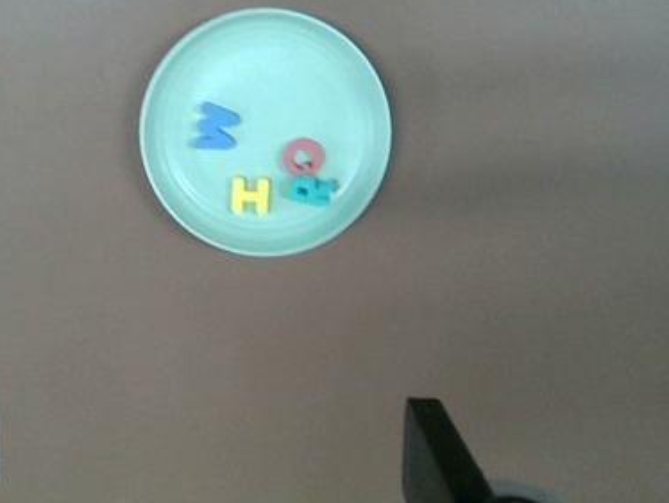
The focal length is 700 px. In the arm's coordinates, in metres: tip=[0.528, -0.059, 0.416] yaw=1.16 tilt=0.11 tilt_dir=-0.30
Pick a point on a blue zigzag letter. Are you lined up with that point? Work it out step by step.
Blue zigzag letter: pixel (217, 117)
Spot straight below the gripper: (226, 148)
Error right in the image: about -0.007 m
Error up in the image: about 0.026 m
Image right, in the arm's axes = (cos(yaw), sin(yaw)) = (cos(1.16), sin(1.16)) = (0.399, 0.917)
Image up, in the arm's axes = (-sin(yaw), cos(yaw)) = (-0.917, 0.399)
Move = error right * image right + error up * image up = -0.007 * (0.399, 0.917) + 0.026 * (-0.917, 0.399) = (-0.027, 0.004) m
Goal = tip + move = (0.528, -0.059) + (-0.027, 0.004) = (0.501, -0.055) m
Distance to move = sqrt((-0.027)^2 + 0.004^2) = 0.027 m
Lined up (within 0.02 m)? 0.027 >= 0.02, so no
